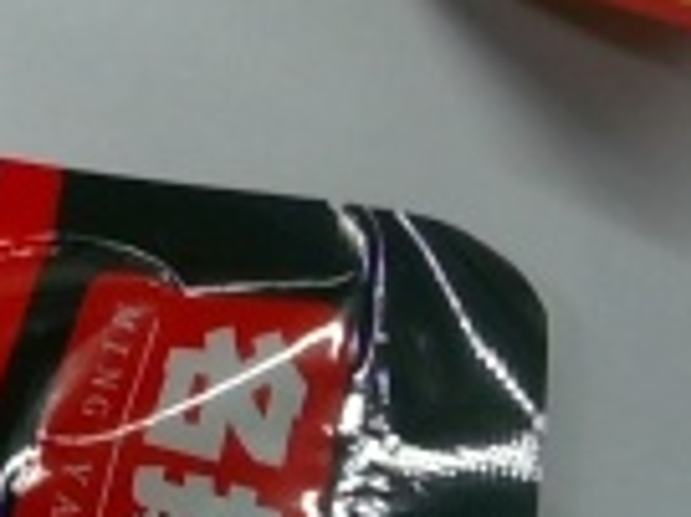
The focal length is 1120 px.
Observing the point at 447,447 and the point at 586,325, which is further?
the point at 586,325

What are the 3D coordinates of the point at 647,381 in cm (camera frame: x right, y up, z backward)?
(3.5, -1.4, -14.4)

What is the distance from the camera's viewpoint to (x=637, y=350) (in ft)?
0.480

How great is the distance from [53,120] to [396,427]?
66 mm

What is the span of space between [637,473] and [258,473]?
0.046m

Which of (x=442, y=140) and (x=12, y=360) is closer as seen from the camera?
(x=12, y=360)

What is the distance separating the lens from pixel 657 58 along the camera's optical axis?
0.166 metres

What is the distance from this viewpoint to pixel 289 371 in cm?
12.5

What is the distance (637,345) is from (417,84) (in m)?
0.046

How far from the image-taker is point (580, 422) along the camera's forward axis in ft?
0.462

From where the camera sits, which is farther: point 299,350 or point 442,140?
point 442,140

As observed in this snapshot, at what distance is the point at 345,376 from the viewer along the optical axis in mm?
126

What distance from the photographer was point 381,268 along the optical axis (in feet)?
0.432

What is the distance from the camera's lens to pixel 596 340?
0.146 metres

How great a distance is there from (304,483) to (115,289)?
0.030 m

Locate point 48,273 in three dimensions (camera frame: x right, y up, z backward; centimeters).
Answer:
(-3.5, -0.2, -12.6)

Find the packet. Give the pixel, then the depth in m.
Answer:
(120,478), 0.117 m

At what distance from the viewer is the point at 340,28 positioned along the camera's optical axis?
0.165m
